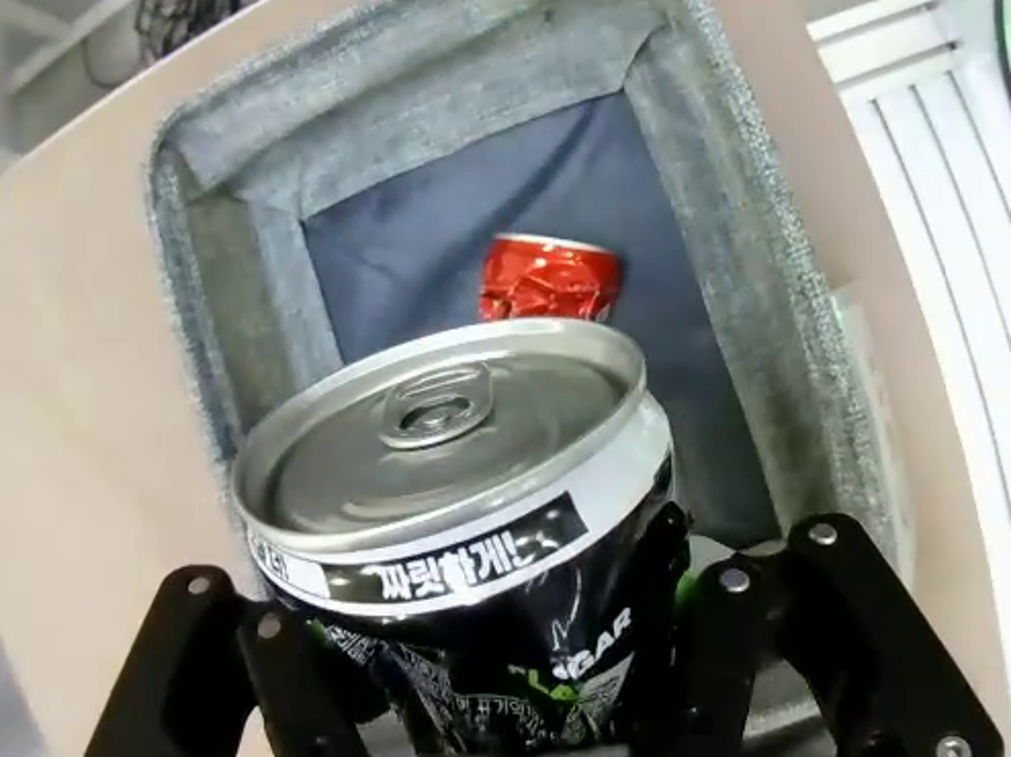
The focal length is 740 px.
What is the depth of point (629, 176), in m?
0.304
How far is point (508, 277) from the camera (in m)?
0.275
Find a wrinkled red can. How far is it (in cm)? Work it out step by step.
Position in the image: (549, 277)
Endpoints: (481, 277), (623, 277)
Apparent size = 623 - 481 = 142 px
True size ~ 5.3 cm
Depth = focal length * true size / apparent size = 740 * 5.3 / 142 = 27.6 cm
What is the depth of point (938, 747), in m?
0.065
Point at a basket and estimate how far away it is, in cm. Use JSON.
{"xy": [224, 244], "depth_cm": 30.6}
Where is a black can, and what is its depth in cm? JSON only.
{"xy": [457, 573], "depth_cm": 9.2}
